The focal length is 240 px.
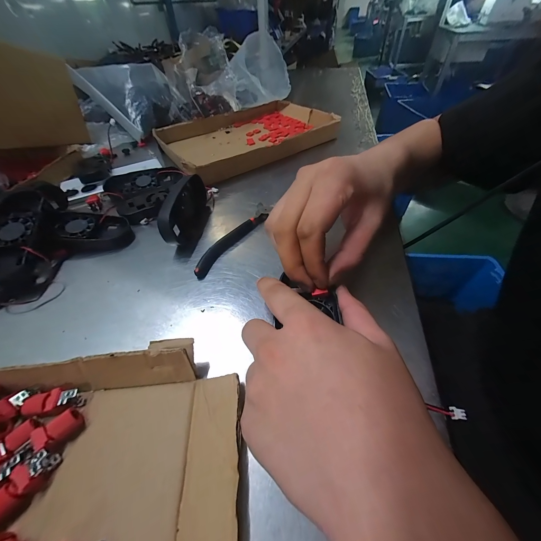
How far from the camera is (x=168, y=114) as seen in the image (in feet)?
1.797

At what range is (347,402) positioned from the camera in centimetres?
10.1

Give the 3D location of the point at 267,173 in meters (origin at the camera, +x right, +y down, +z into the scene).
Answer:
(-0.004, -0.164, 0.404)

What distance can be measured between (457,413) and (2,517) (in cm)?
27.8

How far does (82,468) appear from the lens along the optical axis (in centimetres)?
14.9

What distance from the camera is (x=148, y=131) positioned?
0.532 meters

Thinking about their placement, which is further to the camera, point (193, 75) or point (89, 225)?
point (193, 75)

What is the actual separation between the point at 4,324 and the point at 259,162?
382mm

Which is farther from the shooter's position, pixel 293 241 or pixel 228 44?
pixel 228 44

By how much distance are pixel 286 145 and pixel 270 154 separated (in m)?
0.035

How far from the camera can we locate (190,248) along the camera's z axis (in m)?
0.287

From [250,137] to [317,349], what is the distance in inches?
19.98

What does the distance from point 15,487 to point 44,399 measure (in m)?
0.047

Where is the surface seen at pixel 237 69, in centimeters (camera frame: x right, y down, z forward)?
(-8.6, -52.8, 62.7)

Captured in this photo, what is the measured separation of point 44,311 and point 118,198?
181mm

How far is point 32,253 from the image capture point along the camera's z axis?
24.8 cm

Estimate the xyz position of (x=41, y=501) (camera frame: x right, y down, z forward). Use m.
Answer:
(-0.135, 0.136, 0.141)

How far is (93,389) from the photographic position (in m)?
0.180

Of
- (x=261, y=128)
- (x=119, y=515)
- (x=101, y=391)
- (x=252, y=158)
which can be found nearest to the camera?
(x=119, y=515)

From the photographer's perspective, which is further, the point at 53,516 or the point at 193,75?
the point at 193,75

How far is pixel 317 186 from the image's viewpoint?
6.68 inches

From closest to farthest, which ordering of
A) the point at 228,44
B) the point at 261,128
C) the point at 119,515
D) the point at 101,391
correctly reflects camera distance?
the point at 119,515, the point at 101,391, the point at 261,128, the point at 228,44

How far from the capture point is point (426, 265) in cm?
94.6
